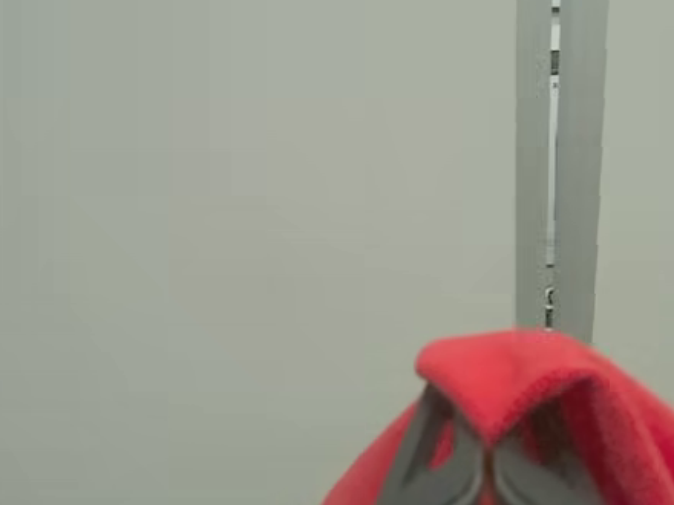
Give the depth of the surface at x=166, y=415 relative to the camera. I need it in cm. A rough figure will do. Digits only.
46

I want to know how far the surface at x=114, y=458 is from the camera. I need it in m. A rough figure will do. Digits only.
0.46

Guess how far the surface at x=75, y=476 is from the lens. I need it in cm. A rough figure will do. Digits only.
46

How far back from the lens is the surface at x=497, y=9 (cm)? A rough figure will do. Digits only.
44

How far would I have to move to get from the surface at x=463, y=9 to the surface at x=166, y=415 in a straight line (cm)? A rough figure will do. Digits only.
29

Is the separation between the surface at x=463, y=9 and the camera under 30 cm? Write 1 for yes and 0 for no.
0

